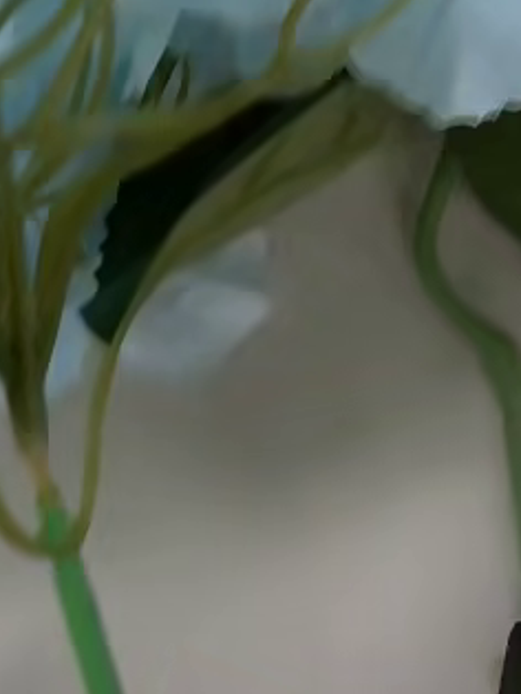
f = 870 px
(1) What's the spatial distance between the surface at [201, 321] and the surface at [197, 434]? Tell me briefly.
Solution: About 2.1 cm apart.
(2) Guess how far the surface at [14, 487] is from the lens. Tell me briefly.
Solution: Approximately 15.8 cm.
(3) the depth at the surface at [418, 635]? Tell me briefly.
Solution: About 16.8 cm from the camera.
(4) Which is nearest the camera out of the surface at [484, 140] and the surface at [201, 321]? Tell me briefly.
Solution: the surface at [484, 140]
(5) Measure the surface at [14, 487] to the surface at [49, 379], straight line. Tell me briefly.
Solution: I'd say 2.0 cm.
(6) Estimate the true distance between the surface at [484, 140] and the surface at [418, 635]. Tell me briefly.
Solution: ~8.9 cm
